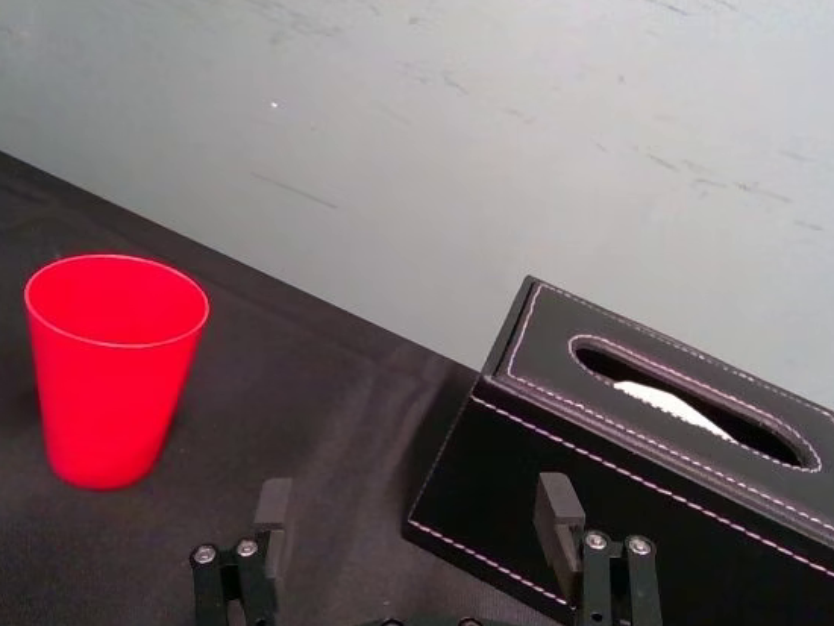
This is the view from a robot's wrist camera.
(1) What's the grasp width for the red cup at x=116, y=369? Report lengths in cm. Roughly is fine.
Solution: 6
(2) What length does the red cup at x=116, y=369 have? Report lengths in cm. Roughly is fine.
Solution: 9
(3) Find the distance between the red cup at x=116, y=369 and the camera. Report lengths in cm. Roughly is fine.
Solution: 20
